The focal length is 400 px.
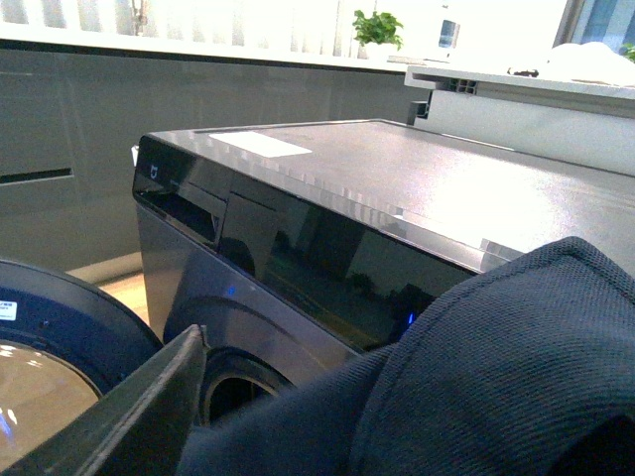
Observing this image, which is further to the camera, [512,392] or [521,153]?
[521,153]

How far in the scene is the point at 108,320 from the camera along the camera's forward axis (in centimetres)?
51.0

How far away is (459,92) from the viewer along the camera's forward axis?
0.764 meters

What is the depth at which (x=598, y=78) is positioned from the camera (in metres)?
0.705

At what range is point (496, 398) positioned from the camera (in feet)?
0.228

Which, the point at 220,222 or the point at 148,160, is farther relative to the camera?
the point at 148,160

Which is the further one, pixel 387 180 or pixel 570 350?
pixel 387 180

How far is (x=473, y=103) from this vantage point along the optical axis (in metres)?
0.748

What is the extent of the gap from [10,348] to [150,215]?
22.4cm

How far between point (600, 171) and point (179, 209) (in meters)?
0.611

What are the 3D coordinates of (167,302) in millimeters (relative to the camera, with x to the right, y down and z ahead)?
(-204, 81, 533)

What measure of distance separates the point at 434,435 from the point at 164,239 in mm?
459

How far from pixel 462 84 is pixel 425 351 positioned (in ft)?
2.602

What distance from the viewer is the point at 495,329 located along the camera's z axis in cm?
7.5

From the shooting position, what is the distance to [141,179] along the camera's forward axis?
50.0cm

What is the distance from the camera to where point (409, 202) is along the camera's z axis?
0.350 meters

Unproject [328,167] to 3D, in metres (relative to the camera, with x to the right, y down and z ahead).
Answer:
(0.012, -0.084, 0.438)
